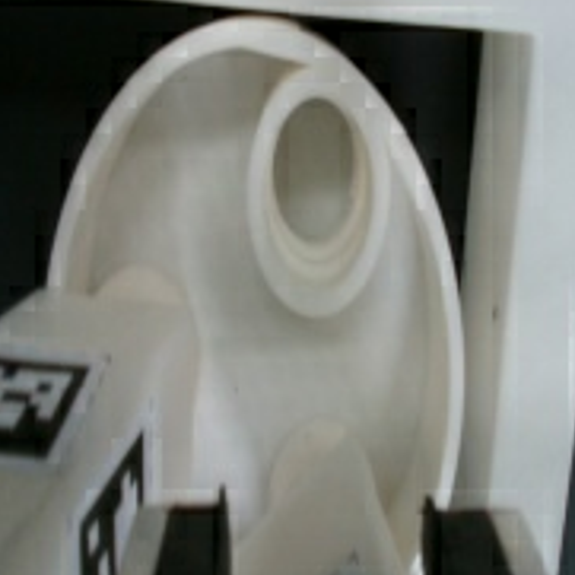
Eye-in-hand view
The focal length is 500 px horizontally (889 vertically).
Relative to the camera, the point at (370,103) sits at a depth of 11.4 cm.
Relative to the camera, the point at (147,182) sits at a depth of 13.5 cm.
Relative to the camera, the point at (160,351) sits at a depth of 11.2 cm.
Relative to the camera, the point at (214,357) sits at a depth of 14.3 cm.
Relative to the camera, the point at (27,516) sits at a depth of 7.4 cm.
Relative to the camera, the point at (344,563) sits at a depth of 10.7 cm.
